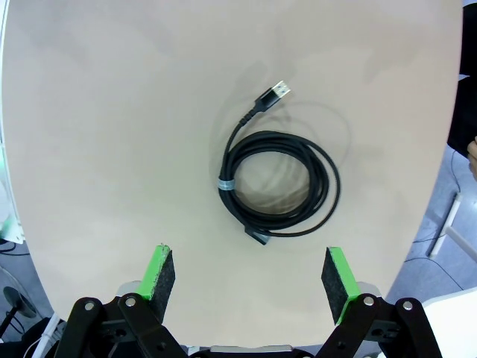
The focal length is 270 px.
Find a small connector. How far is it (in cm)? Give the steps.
Pixel: (273, 93)
Endpoints: (255, 110), (286, 84)
Apparent span = √((286 - 255)² + (110 - 84)²) = 40 px
Actual span ≈ 3.8 cm
Distance from the camera = focal length · actual span / apparent span = 270 · 3.8 / 40 = 25.6 cm
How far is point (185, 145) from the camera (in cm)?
28.2
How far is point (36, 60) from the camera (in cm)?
23.0
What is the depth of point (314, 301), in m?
0.384
